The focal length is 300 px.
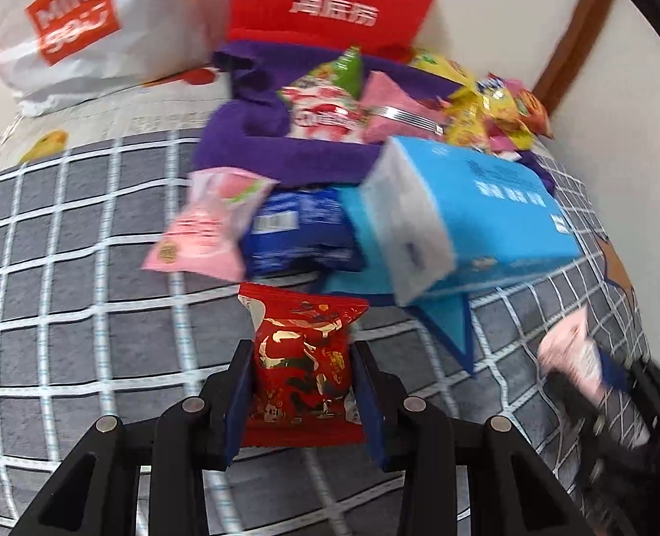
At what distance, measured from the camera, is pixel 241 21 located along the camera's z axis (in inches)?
8.81

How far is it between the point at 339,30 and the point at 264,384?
350mm

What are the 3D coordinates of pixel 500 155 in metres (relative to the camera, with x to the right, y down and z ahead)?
(0.191, -0.123, 0.273)

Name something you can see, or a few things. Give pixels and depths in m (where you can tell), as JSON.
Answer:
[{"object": "red snack packet", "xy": [303, 368], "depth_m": 0.098}, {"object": "checked bed cover", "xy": [43, 305]}, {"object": "blue tissue pack", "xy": [477, 223], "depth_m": 0.132}]

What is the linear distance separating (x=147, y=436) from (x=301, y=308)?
0.071 metres

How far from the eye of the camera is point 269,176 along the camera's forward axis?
0.158 m

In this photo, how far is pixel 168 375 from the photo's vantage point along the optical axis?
112 mm

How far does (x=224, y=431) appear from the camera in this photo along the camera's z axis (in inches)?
2.58

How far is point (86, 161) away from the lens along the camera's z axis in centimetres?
14.2

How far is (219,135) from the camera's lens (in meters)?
0.149

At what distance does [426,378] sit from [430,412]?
3.05 inches

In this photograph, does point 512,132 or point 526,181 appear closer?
point 526,181

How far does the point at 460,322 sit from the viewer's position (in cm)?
17.0

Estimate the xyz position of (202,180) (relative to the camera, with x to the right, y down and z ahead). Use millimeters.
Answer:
(-70, -50, 149)

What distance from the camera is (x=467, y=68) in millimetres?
437

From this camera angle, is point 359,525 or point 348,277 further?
point 348,277

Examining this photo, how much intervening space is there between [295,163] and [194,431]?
14.0 cm

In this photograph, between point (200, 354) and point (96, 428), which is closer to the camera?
point (96, 428)
